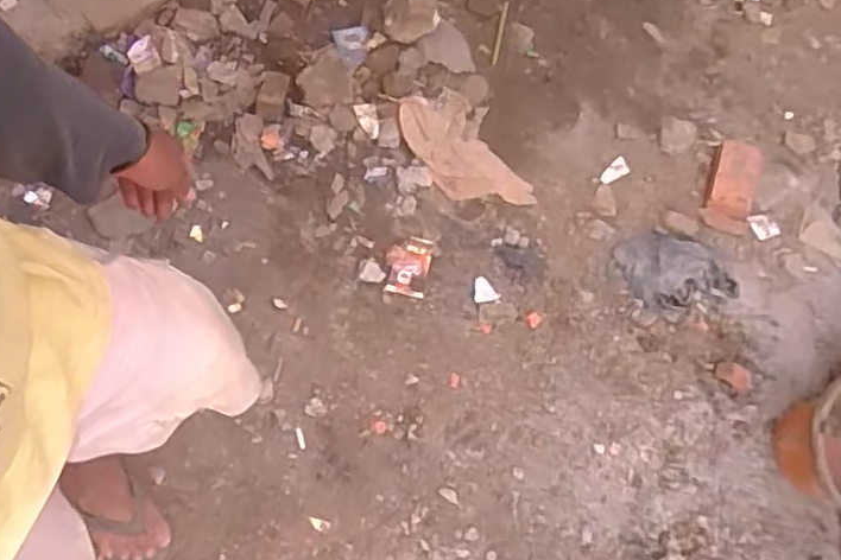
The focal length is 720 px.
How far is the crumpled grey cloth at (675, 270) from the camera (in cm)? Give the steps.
Edges: (616, 270), (726, 270)
True size ≈ 22.0 cm
Size in pixels = 726 − 616 = 110 px
Distance from the camera = focal length × true size / size in pixels = 720 × 22.0 / 110 = 144.0 cm
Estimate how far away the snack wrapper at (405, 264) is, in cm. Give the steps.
Edges: (414, 237), (402, 296)
True size ≈ 11.9 cm
Size in pixels = √((414 − 402)² + (296 − 237)²) = 60 px
Distance from the camera = focal length × true size / size in pixels = 720 × 11.9 / 60 = 142.8 cm
